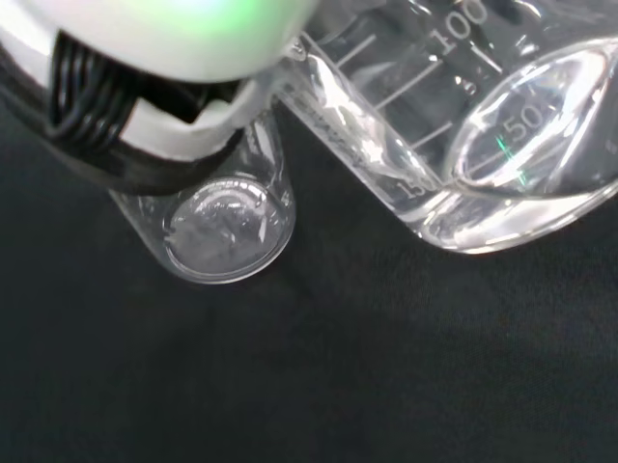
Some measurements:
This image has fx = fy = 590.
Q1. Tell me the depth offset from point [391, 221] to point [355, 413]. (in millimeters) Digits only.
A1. -42

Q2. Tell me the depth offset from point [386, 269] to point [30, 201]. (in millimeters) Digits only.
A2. 41

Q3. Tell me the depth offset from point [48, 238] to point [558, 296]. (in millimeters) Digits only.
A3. -41

